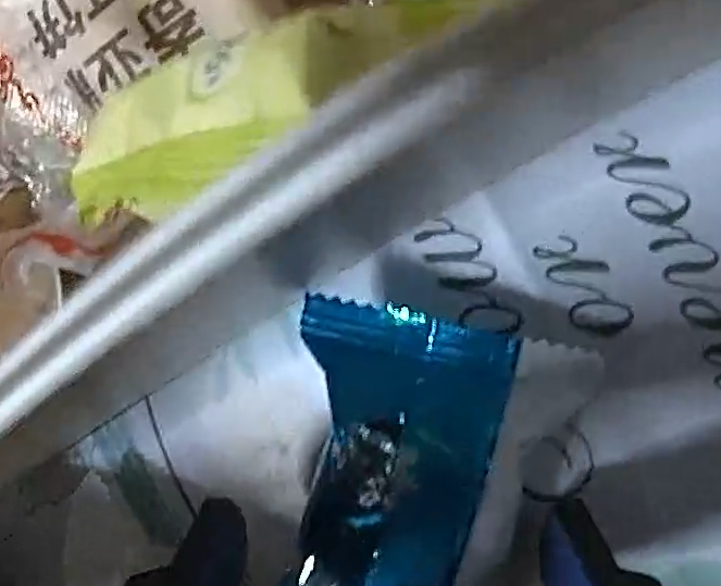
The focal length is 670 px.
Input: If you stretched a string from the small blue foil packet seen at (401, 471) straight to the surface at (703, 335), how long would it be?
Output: ~2.3 inches
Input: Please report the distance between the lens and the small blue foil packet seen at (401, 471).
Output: That's 4.5 inches.
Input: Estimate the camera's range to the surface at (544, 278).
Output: I'd estimate 4.7 inches.
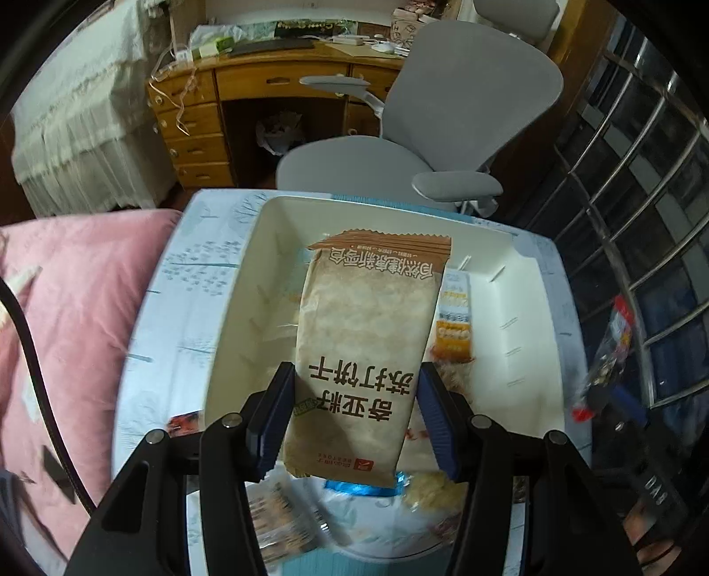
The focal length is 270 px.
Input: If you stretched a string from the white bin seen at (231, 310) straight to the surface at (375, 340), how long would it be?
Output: ~6.4 inches
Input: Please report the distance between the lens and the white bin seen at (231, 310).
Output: That's 8.3 inches.
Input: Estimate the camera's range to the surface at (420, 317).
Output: I'd estimate 3.6 inches.
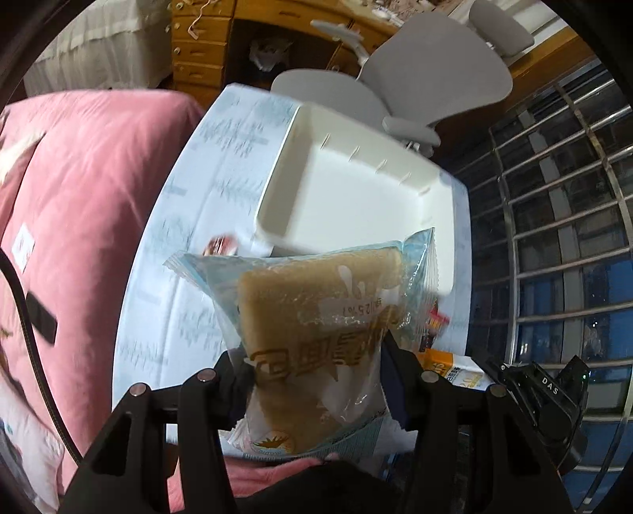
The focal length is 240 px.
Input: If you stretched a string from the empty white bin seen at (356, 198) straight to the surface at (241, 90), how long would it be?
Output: ~13.9 inches
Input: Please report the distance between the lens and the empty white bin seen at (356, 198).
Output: That's 16.4 inches.
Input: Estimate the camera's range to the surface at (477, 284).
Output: I'd estimate 25.7 inches.
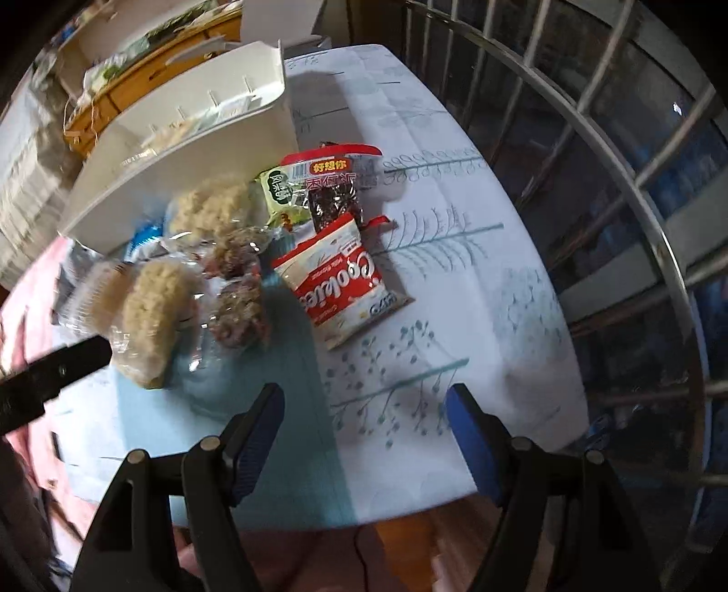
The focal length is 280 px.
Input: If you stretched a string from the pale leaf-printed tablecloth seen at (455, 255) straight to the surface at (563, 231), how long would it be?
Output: ~10.0 inches
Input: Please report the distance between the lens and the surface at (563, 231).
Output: That's 12.9 inches.
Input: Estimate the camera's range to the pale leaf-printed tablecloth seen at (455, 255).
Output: I'd estimate 8.8 inches.
